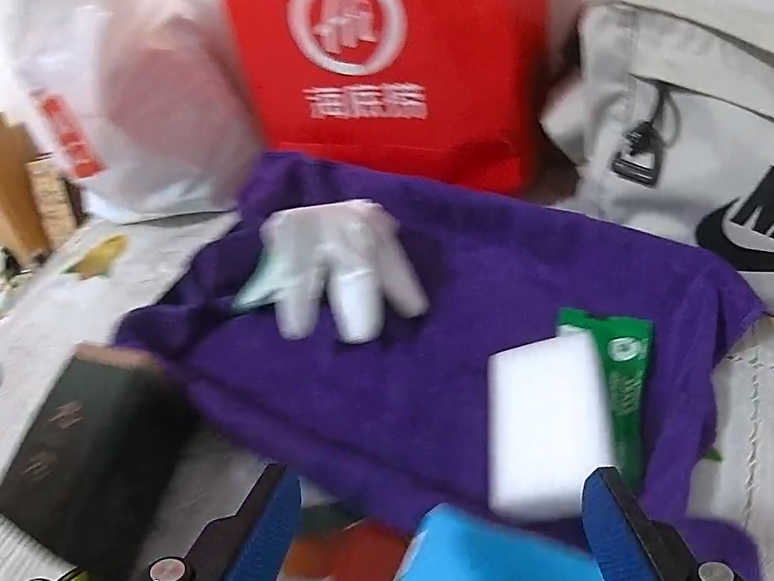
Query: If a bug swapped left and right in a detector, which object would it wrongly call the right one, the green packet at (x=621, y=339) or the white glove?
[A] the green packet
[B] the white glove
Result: B
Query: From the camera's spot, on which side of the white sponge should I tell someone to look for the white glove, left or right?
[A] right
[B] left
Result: B
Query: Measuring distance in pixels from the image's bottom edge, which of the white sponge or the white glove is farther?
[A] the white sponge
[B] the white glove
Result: B
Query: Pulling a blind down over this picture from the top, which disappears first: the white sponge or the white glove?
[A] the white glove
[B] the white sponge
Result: A
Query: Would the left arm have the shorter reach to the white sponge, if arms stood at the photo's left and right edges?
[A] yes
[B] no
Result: B
